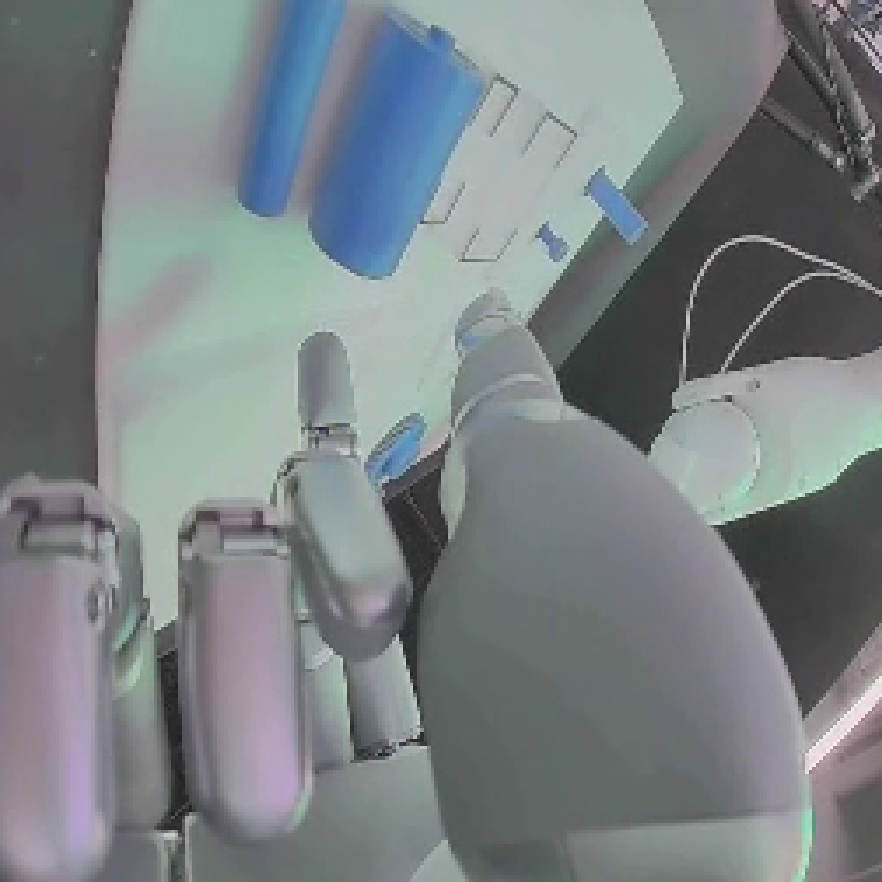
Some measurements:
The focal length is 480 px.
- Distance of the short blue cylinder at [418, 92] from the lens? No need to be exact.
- approx. 11 centimetres
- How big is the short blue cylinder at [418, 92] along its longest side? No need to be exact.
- approx. 6 centimetres
